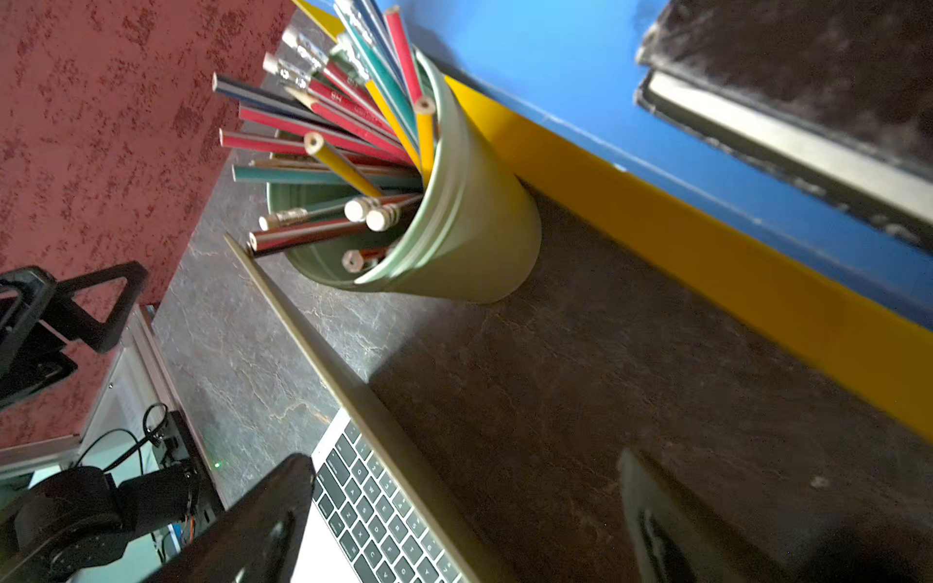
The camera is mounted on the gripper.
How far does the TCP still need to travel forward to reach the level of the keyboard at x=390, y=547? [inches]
3.8 inches.
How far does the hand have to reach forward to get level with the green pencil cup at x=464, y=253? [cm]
9.0 centimetres.
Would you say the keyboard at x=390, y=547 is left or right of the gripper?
Left.
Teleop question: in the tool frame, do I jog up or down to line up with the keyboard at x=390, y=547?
Down.
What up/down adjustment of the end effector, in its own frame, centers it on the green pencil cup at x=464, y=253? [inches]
Up by 1.1 inches.
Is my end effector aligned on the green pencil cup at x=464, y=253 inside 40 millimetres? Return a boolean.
True
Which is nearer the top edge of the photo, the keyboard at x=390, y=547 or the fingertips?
The fingertips.
